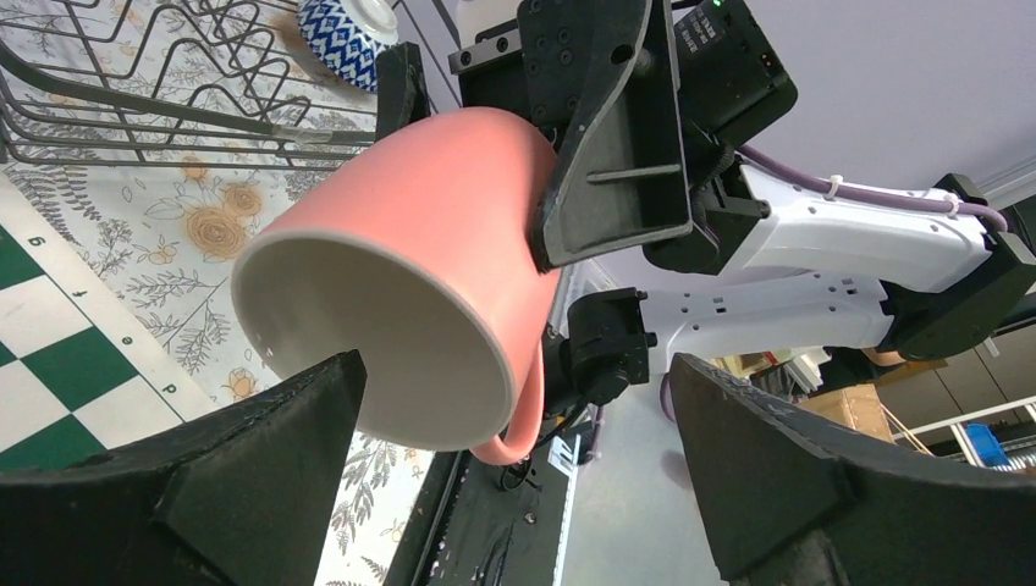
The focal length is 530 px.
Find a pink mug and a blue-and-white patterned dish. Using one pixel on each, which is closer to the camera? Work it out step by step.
Pink mug: at (404, 289), depth ≈ 16.5 cm
Blue-and-white patterned dish: at (347, 27), depth ≈ 51.1 cm
Compare the depths: 16.5 < 51.1
Answer: pink mug
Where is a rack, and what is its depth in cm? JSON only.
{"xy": [149, 82], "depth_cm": 39.8}
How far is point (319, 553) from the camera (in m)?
0.119
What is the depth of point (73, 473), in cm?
6.2
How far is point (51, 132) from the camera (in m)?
0.332
